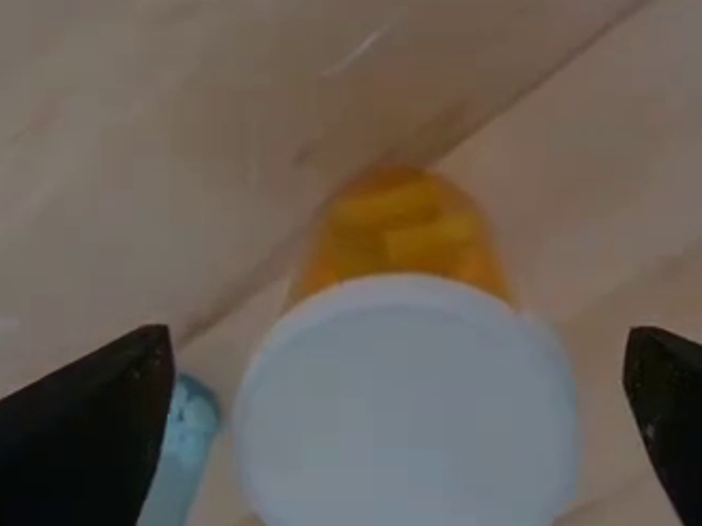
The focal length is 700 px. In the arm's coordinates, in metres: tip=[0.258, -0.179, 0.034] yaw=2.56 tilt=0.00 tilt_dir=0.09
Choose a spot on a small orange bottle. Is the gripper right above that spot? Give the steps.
Small orange bottle: pixel (402, 393)
Going straight down, the gripper lands at: (408, 361)
Offset right in the image ~ -0.002 m
Offset up in the image ~ 0.005 m (as if seen from straight overhead; perspective puts the point's pixel below the landing spot)
Image right, in the arm's axes = (cos(yaw), sin(yaw)) = (cos(2.56), sin(2.56)) = (-0.836, 0.549)
Image up, in the arm's axes = (-sin(yaw), cos(yaw)) = (-0.549, -0.836)
Move = offset right * image right + offset up * image up = -0.002 * (-0.836, 0.549) + 0.005 * (-0.549, -0.836) = (-0.001, -0.005) m
Goal = tip + move = (0.258, -0.179) + (-0.001, -0.005) = (0.257, -0.184) m
Distance to move = sqrt((-0.001)**2 + (-0.005)**2) = 0.005 m
Lined up (within 0.02 m)? 0.005 < 0.02, so yes
